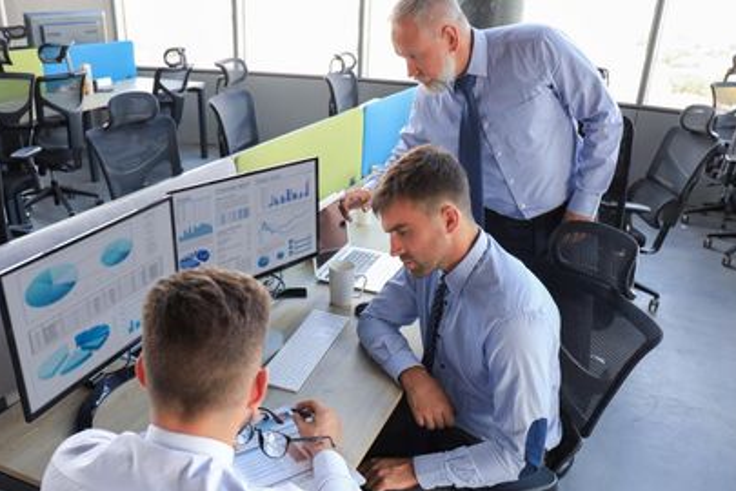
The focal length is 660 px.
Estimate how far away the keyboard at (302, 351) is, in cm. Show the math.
Edges: (331, 312), (276, 388)
Actual span ≈ 25.9 cm
Span in pixels = √((331 − 276)² + (388 − 312)²) = 94 px
Depth = focal length × actual span / span in pixels = 660 × 25.9 / 94 = 181.9 cm
